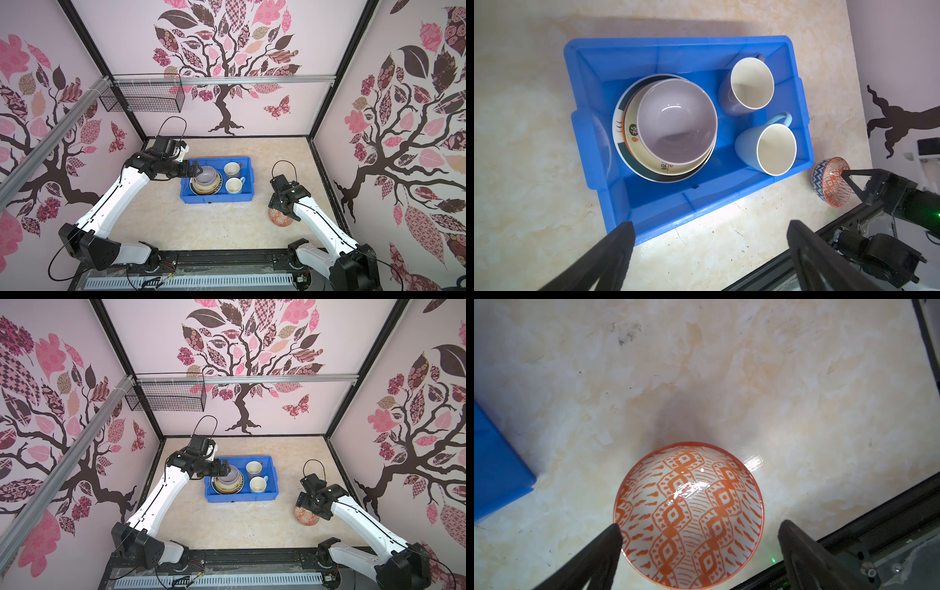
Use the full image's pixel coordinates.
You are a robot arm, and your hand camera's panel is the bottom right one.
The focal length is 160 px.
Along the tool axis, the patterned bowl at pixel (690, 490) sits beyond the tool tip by 2.8 inches.
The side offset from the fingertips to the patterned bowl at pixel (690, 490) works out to 0.4 inches to the left.
